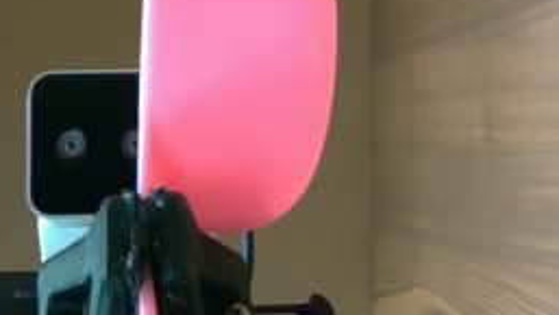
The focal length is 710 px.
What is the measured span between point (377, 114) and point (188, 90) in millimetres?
848

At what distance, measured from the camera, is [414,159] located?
87.4 centimetres

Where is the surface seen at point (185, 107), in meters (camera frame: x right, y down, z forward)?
(-0.017, -0.009, 0.125)

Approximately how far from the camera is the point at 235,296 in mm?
149

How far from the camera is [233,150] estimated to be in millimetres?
130

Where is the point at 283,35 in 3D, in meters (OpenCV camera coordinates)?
(0.000, -0.022, 0.132)

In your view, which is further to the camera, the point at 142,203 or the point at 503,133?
the point at 503,133

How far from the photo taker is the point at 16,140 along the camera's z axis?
0.895 m

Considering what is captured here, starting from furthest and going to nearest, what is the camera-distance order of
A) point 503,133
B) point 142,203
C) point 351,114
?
point 351,114 → point 503,133 → point 142,203

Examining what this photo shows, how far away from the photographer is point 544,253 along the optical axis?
65.3 cm

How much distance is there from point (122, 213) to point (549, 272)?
600 millimetres

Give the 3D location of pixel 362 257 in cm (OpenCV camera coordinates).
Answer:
(10.4, 13.4, 98.1)

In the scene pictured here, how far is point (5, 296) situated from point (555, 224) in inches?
21.90

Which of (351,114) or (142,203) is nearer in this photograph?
(142,203)

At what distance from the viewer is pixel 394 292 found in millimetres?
928

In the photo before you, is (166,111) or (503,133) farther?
(503,133)

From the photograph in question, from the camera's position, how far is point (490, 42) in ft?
2.361

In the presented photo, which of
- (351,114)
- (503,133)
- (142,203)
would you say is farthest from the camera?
(351,114)

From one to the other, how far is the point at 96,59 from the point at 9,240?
27.1 centimetres

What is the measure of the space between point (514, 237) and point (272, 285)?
0.356 metres

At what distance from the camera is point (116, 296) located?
96 mm

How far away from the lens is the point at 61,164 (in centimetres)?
19.3

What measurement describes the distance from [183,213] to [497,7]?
2.144 feet
